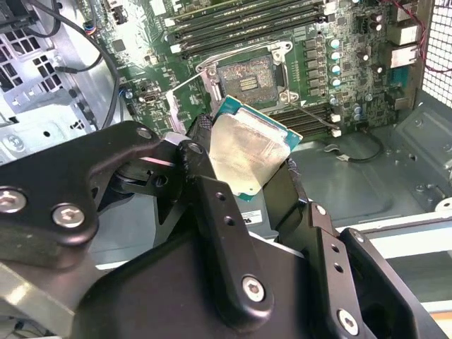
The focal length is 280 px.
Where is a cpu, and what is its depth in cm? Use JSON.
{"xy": [243, 145], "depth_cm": 14.0}
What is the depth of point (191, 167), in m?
0.098
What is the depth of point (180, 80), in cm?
30.7
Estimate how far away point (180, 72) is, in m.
0.302
